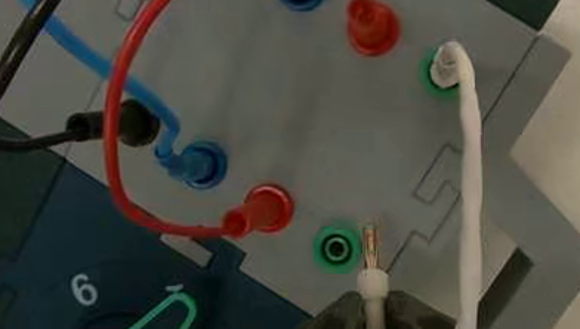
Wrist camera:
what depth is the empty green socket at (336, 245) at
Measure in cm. 17.8 centimetres.
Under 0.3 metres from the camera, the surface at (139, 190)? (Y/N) Y.
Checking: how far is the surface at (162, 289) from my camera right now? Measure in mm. 191 millimetres.
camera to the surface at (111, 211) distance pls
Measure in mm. 192 millimetres.
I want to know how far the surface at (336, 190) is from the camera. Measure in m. 0.177 metres.
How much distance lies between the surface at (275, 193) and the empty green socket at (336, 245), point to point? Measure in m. 0.023 metres.
